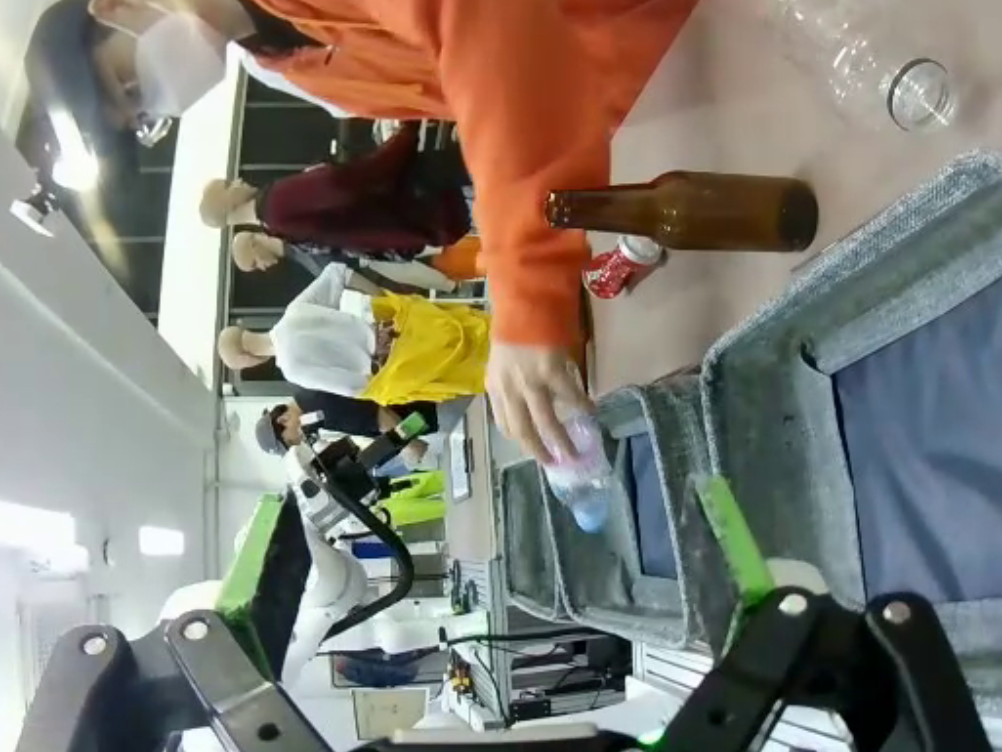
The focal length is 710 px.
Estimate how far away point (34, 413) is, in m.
2.67
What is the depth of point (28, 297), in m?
2.75
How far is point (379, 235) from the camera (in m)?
2.19
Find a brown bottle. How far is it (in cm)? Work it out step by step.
Pixel: (688, 209)
Edge pixels: (680, 249), (683, 173)
Apparent span = sqrt((683 - 680)^2 + (249 - 173)^2) = 76 px
Physical span ≈ 5.1 cm
Depth = focal length * physical span / apparent span = 710 * 5.1 / 76 = 47.6 cm
